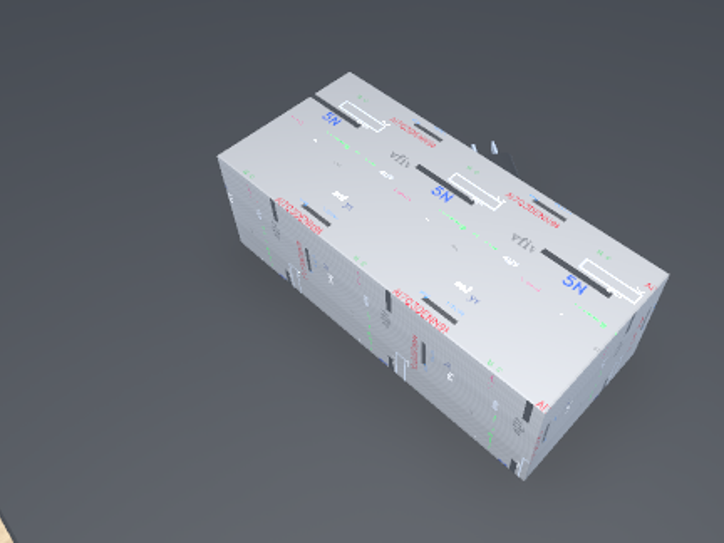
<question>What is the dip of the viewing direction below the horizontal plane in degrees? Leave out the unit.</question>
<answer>53</answer>
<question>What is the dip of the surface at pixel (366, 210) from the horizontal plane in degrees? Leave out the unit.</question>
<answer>0</answer>
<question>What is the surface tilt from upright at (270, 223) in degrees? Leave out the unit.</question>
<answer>0</answer>
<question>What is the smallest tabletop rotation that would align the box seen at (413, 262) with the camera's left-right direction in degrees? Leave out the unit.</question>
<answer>46</answer>
